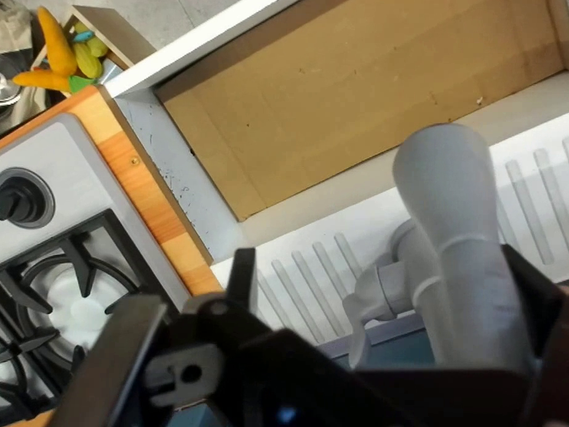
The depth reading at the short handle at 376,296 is 28.7cm.
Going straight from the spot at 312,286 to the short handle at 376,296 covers 8.0cm.
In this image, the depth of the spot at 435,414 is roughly 8.2cm.
